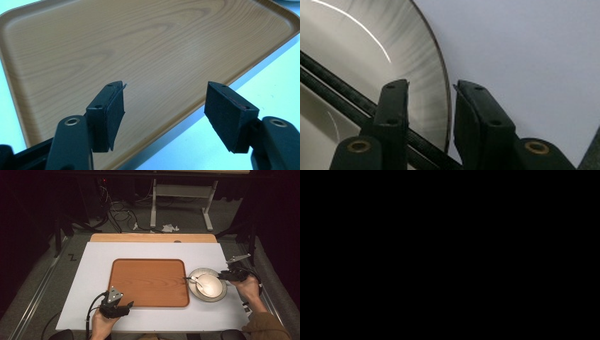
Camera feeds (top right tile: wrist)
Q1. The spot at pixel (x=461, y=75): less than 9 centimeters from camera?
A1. Nope

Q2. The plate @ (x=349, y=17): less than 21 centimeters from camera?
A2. Yep

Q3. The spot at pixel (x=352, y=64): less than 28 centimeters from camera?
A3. Yep

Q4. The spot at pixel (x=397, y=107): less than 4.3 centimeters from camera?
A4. Nope

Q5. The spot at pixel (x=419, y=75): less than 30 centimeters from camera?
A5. Yep

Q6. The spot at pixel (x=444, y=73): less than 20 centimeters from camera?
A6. Yep

